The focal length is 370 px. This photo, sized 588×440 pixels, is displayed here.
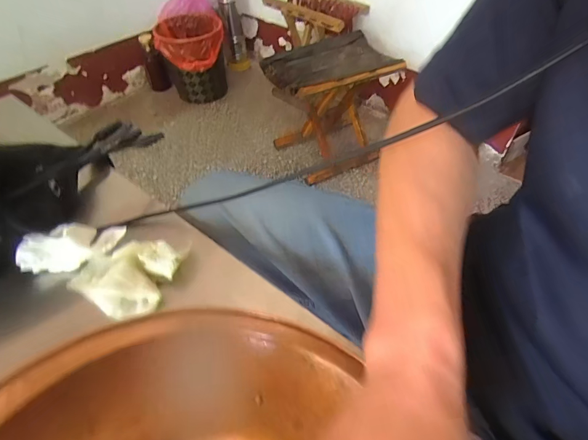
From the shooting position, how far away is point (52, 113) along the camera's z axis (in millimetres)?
1351

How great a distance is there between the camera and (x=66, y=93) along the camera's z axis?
137.0 centimetres

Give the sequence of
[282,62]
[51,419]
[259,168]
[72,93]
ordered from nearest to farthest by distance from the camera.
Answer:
[51,419], [282,62], [259,168], [72,93]

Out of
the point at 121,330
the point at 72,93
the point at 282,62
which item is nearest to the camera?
the point at 121,330

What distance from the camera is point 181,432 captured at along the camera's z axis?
0.807 feet

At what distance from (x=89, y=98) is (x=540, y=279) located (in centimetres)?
159.4

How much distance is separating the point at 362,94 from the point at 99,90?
998 millimetres

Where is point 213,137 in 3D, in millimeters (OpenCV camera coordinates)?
(-277, -282, 1270)

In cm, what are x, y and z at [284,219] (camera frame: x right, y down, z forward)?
(-1.1, 0.0, 40.3)

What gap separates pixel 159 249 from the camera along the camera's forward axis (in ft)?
1.133

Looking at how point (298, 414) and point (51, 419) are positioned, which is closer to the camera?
point (51, 419)

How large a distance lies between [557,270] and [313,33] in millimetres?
1344

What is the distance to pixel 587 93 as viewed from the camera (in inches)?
7.99

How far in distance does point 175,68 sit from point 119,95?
0.281 meters

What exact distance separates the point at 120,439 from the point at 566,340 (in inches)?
11.42

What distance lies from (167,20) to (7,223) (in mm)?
1296

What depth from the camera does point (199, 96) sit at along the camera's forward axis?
1.391 meters

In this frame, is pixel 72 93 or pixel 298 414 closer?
pixel 298 414

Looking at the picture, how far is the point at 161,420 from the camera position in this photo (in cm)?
24.2

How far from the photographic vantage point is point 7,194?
1.155 ft

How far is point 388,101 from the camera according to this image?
48.77 inches

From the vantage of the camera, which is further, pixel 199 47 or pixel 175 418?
pixel 199 47

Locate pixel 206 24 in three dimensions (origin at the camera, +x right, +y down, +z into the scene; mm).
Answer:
(-334, -749, 1413)
